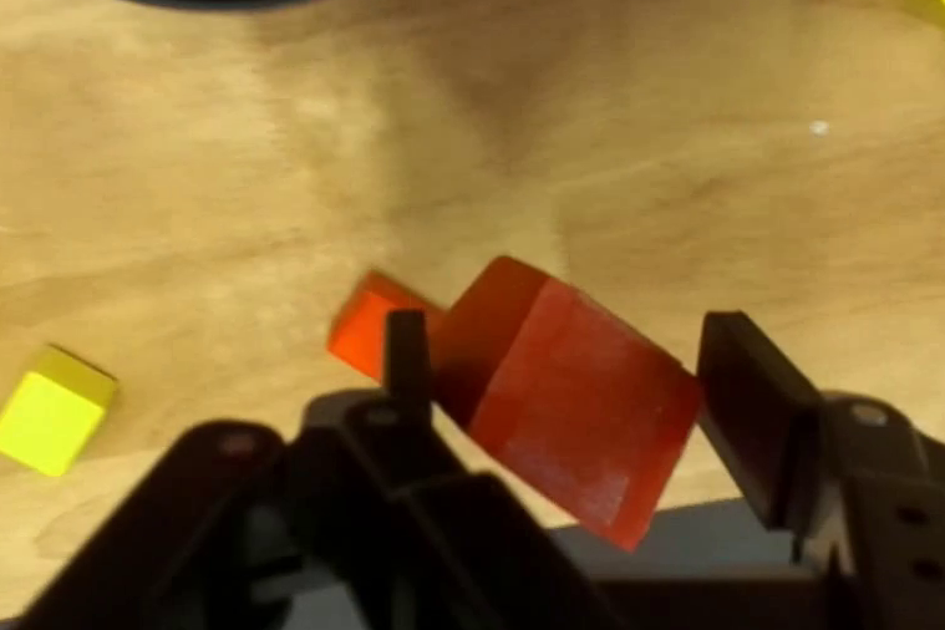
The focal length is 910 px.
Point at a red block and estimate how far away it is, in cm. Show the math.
Location: (584, 400)
Edges: (450, 311), (670, 472)
Apparent size = sqrt((670 - 450)^2 + (472 - 311)^2) = 273 px
Actual size: about 4.6 cm
Distance from the camera = focal length * actual size / apparent size = 910 * 4.6 / 273 = 15.3 cm
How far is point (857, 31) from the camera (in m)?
0.276
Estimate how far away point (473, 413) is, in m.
0.146
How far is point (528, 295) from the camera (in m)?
0.152
